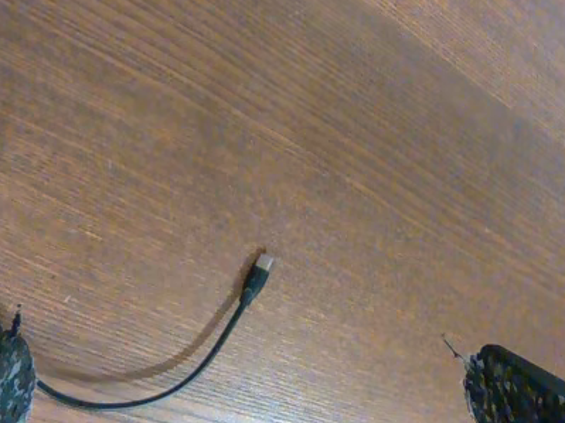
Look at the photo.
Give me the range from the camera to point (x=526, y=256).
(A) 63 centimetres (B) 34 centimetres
(B) 34 centimetres
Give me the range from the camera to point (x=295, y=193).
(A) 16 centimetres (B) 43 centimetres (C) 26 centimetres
(C) 26 centimetres
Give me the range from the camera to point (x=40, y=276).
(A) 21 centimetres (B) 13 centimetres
(A) 21 centimetres
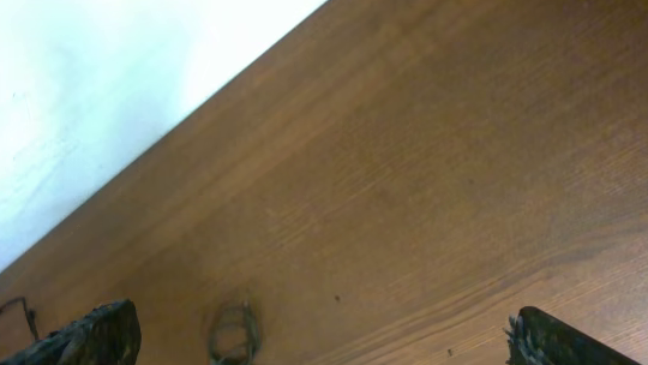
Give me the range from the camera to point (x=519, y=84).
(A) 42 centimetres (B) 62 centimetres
(A) 42 centimetres
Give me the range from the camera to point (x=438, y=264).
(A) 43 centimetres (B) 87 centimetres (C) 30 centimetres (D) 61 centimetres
(A) 43 centimetres
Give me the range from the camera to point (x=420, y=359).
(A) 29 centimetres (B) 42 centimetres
(B) 42 centimetres
